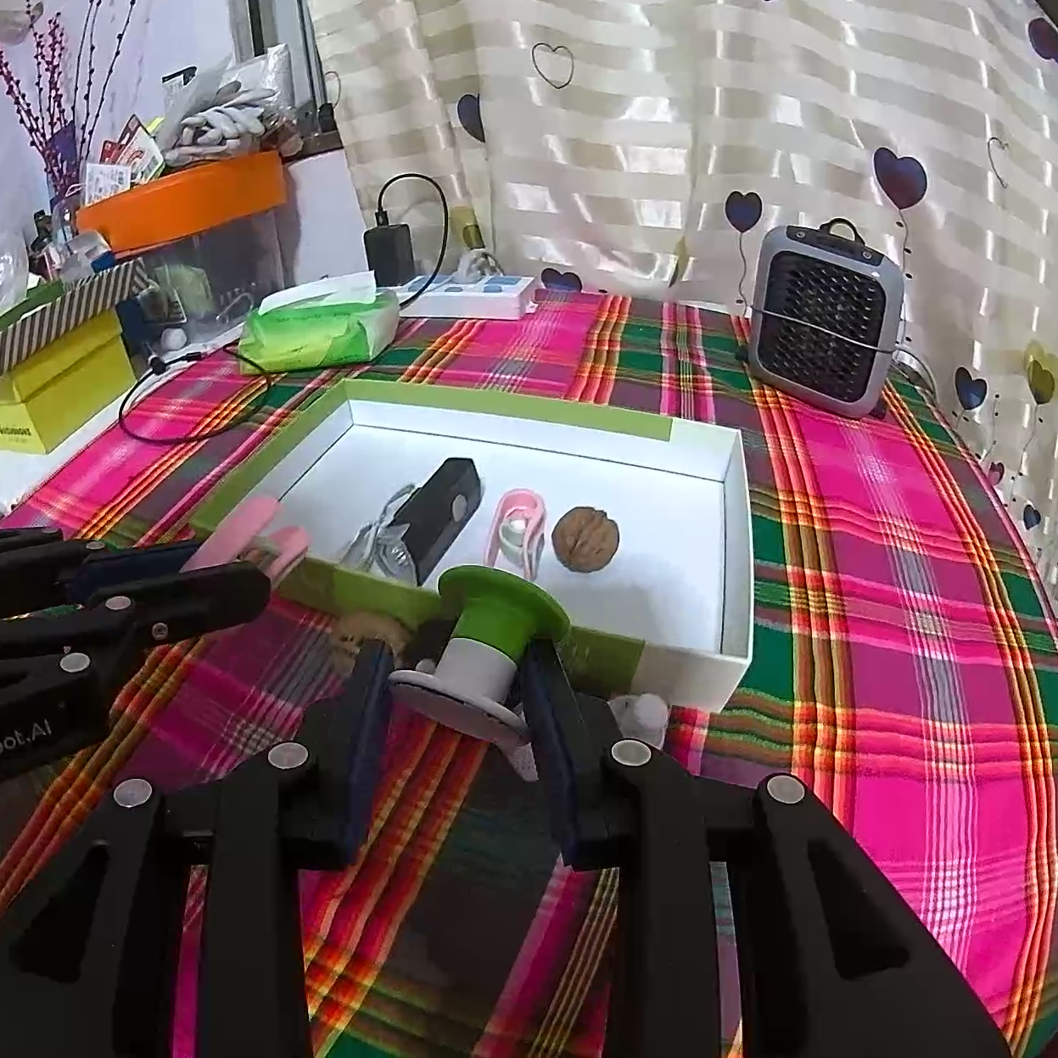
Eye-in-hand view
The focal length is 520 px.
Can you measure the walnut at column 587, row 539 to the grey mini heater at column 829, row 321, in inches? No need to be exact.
Somewhere around 11 in.
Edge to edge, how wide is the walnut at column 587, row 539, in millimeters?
Around 29 mm across.
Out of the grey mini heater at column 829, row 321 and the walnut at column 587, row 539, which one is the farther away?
The grey mini heater is the farther one.
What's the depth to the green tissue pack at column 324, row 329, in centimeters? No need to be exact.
I'd say 42 cm.
